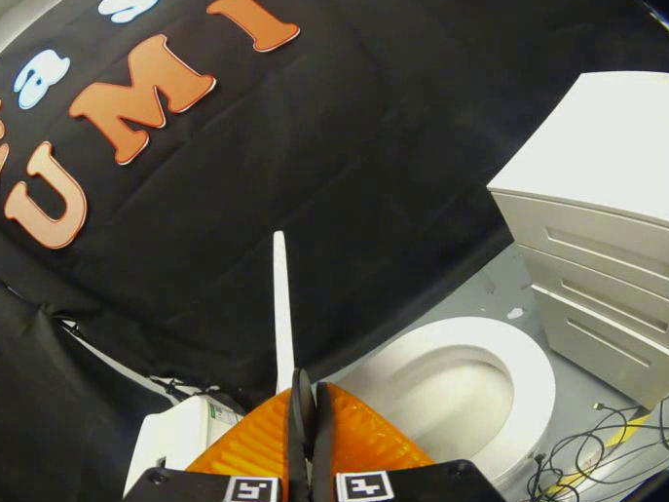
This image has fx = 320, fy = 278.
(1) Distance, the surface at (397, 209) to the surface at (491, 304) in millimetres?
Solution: About 590 mm.
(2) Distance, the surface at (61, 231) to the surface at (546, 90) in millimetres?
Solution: About 1729 mm.
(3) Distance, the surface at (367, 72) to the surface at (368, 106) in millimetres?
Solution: About 136 mm.
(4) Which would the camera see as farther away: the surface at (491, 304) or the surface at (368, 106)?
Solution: The surface at (491, 304).
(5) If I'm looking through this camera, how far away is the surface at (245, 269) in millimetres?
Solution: About 984 mm.
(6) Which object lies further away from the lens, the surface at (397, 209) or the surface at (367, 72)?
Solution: The surface at (397, 209).
